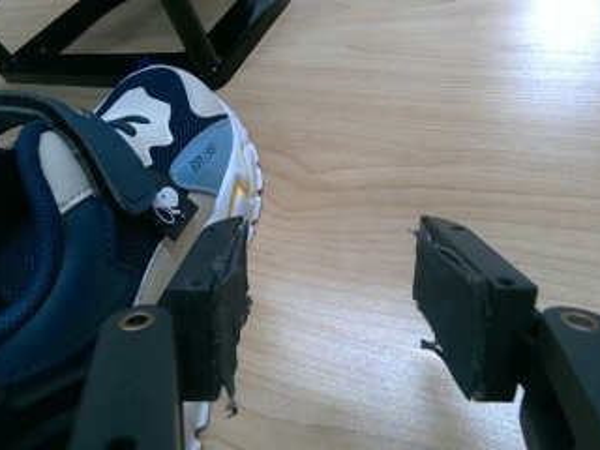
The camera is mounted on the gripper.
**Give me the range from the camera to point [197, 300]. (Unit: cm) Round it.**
7cm

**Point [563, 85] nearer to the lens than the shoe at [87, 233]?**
no

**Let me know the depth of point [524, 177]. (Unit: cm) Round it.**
17cm

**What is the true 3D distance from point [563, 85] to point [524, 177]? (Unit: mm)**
63mm

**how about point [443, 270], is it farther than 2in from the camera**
yes

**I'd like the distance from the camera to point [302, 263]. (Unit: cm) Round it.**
18cm

